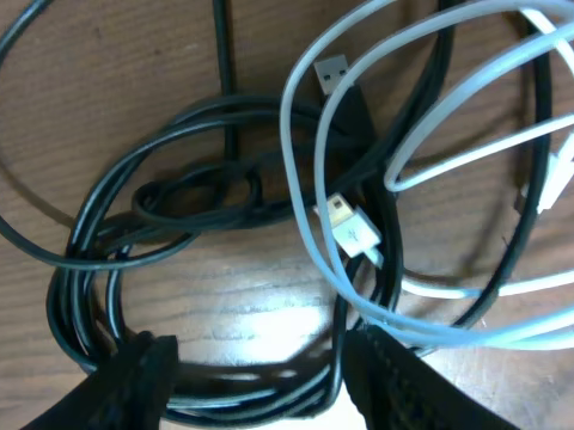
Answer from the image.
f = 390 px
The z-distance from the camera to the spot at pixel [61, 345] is 0.15 meters.
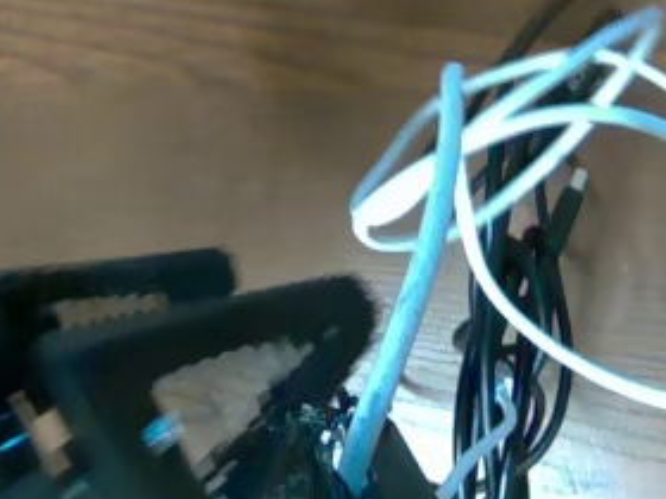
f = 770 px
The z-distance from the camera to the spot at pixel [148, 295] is 0.24 meters.
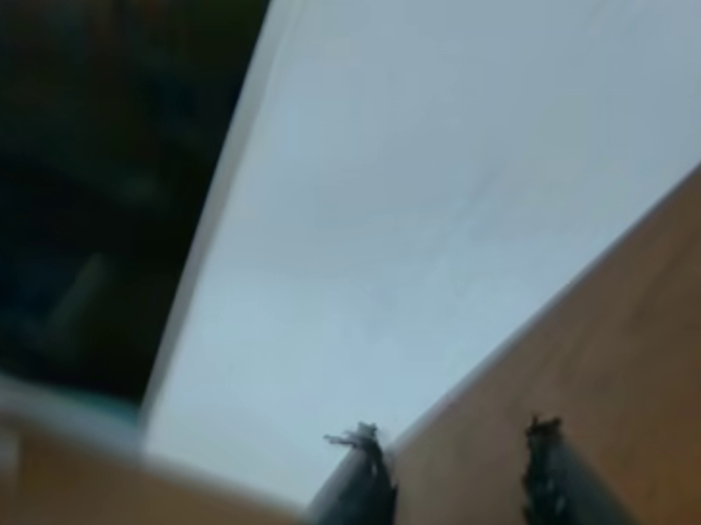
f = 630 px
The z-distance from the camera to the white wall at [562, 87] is 0.49 meters.
